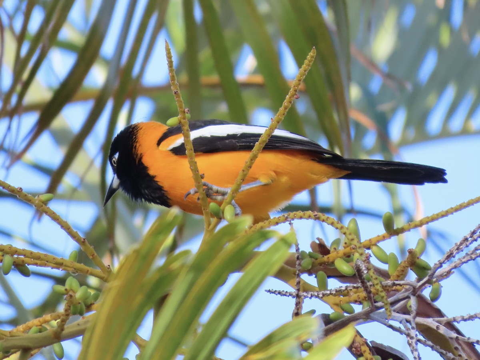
Estimate the distance between the camera and the orange and black bird.
[A] 1.022 meters
[B] 0.503 meters
[C] 2.078 meters
B
How far from the spot at pixel (x=111, y=308) is the orange and black bird near (x=223, y=160)?
[A] 0.231 meters
[B] 0.732 meters
[C] 0.412 meters
[D] 1.303 meters
A
Can you tell how far the spot at pixel (x=111, y=308) is from the camera?
[A] 0.526 meters
[B] 0.984 meters
[C] 0.281 meters
[D] 1.841 meters
C
Is the distance from the camera to the spot at pixel (x=282, y=144) smaller than the distance from the camera to the spot at pixel (x=362, y=259)?
[A] No
[B] Yes
A
Compute the norm of the vector from the spot at pixel (x=457, y=69) to the spot at pixel (x=282, y=144).
[A] 0.045 meters
[B] 0.207 meters
[C] 0.096 meters
[D] 0.021 meters
B
How far back from the lens is the spot at pixel (x=457, y=69)?
[A] 0.640 meters
[B] 1.363 meters
[C] 0.934 meters
A
